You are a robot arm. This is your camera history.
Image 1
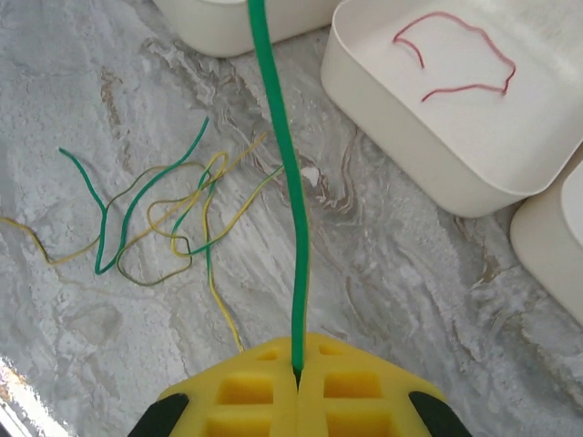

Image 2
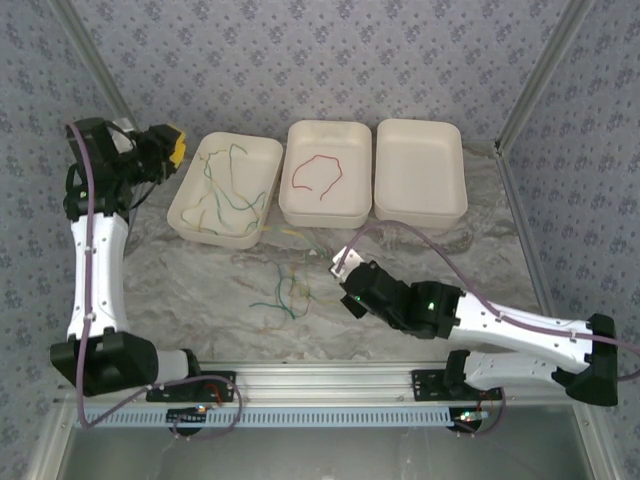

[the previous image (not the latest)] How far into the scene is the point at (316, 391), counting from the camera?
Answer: 65 millimeters
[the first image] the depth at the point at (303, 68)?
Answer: 401 millimeters
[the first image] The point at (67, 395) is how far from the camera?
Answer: 240 millimeters
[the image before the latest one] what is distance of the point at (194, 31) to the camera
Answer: 341 millimeters
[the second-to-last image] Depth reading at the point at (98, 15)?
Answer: 371 millimeters
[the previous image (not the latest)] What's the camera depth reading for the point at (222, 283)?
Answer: 291 millimeters
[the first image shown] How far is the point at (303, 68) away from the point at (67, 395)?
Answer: 371 millimeters
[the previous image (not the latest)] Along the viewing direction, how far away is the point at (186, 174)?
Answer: 322 millimeters
